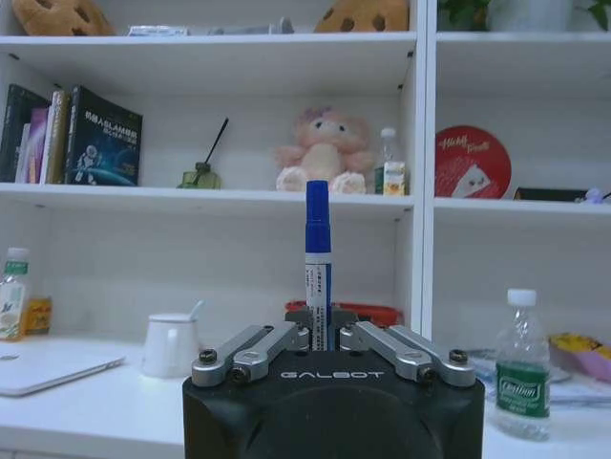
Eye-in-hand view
**Guess how far pixel <199, 288> is from the lens. Use meters.**
Pixel <199, 288> sits about 0.920 meters away.

**Straight-line distance, pixel <491, 271> to pixel <442, 160> (meters)?**
Estimated: 0.281 meters.

**Estimate how far from the lens pixel <491, 271> is. Use meters.**
The depth is 0.857 meters.

**Tell me how far into the scene pixel <52, 377> sits, measured from the camera. Use meters.**
0.511 meters, roughly.

**Is pixel <527, 73> at less than 1 meter from the camera?**
yes

